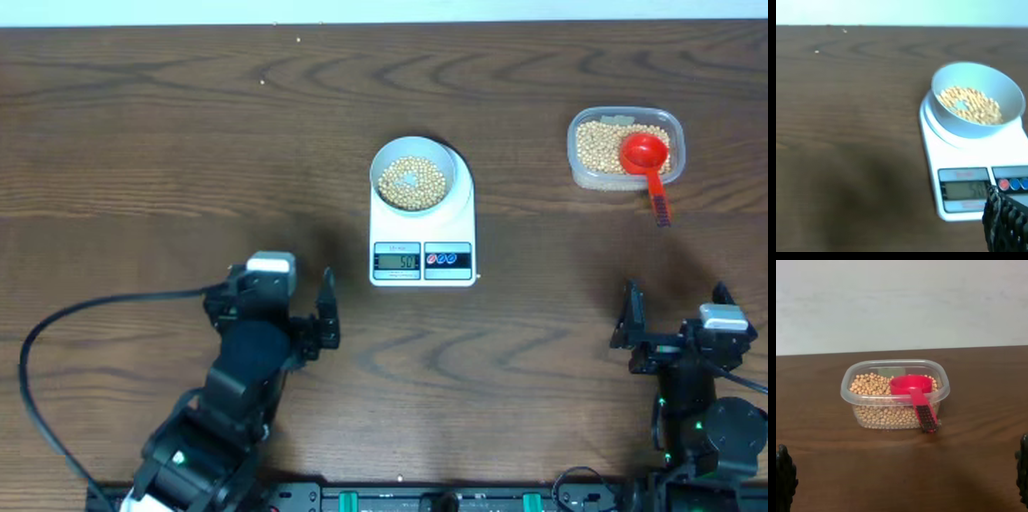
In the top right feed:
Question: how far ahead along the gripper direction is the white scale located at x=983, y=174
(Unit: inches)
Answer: 6.5 inches

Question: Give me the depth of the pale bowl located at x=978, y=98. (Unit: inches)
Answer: 13.4 inches

